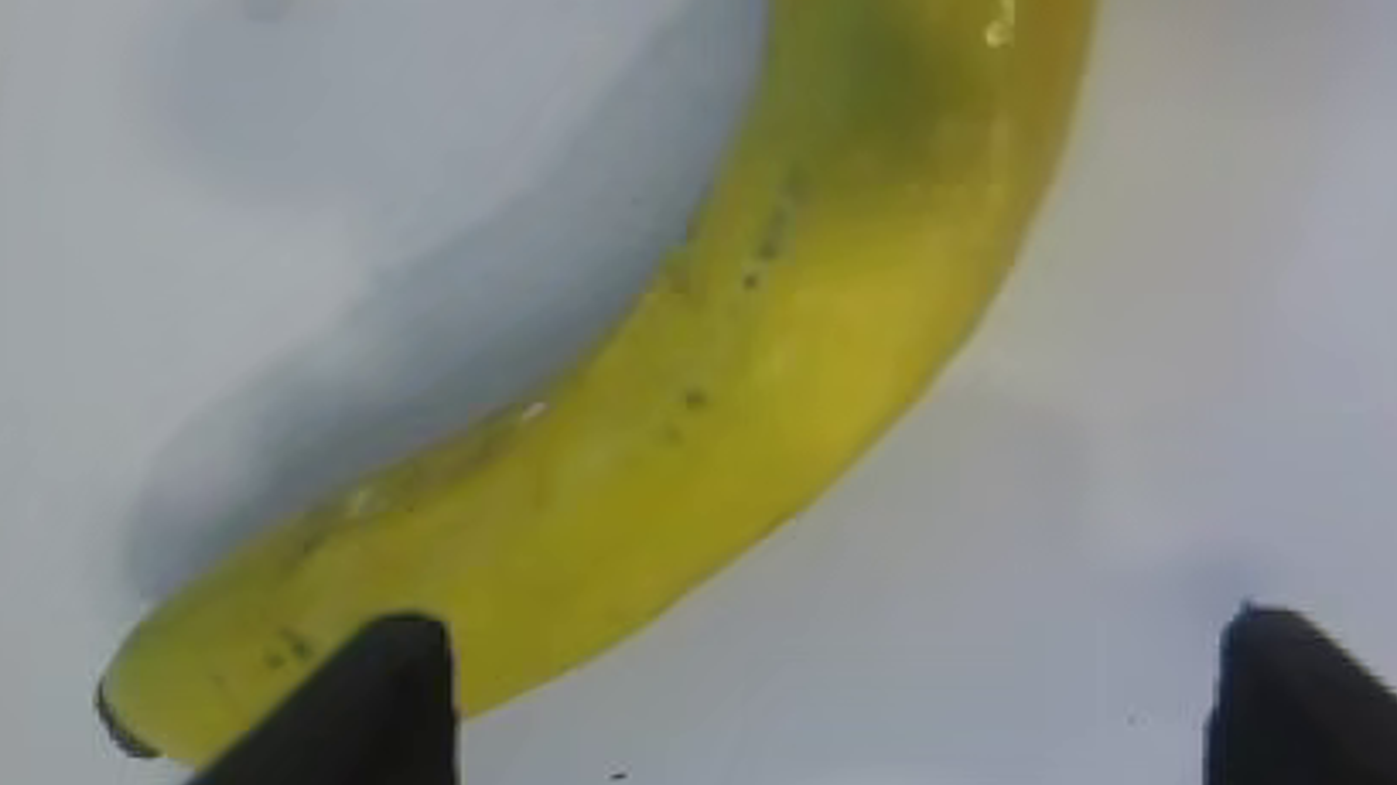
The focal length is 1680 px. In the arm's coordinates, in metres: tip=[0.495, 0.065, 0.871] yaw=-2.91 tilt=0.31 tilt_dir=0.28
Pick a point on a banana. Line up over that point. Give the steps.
Banana: pixel (831, 179)
Spot straight below the gripper: (1070, 273)
Gap right in the picture ~ -0.018 m
Gap up in the picture ~ 0.022 m
Picture right, in the arm's axes = (cos(yaw), sin(yaw)) = (cos(-2.91), sin(-2.91)) = (-0.973, -0.230)
Picture up, in the arm's axes = (-sin(yaw), cos(yaw)) = (0.230, -0.973)
Move = gap right * picture right + gap up * picture up = -0.018 * (-0.973, -0.230) + 0.022 * (0.230, -0.973) = (0.023, -0.017) m
Target = tip + move = (0.495, 0.065) + (0.023, -0.017) = (0.518, 0.048) m
Length of the move = sqrt(0.023**2 + (-0.017)**2) = 0.029 m
Already lined up (within 0.02 m)? 0.029 >= 0.02, so no
